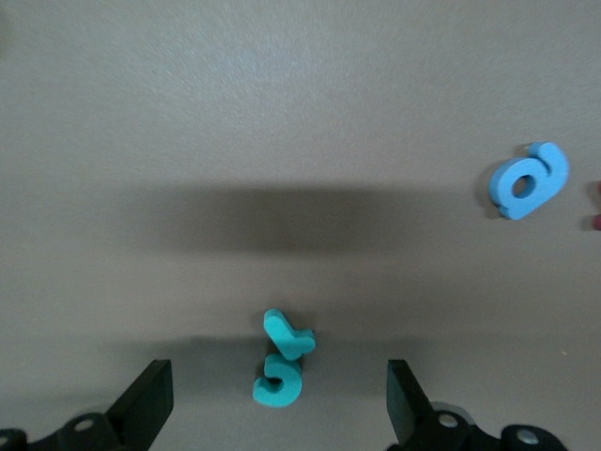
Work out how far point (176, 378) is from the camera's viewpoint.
The camera sees point (176, 378) at a depth of 17.8cm.

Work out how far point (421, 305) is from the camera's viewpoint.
The camera sees point (421, 305) at a depth of 17.7cm.

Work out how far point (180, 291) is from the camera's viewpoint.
The camera sees point (180, 291) at a depth of 16.7cm.

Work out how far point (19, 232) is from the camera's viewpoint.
The camera sees point (19, 232) at a depth of 15.6cm.

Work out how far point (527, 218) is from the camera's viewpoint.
The camera sees point (527, 218) at a depth of 17.0cm.

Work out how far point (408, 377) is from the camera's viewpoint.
The camera sees point (408, 377) at a depth of 13.2cm.

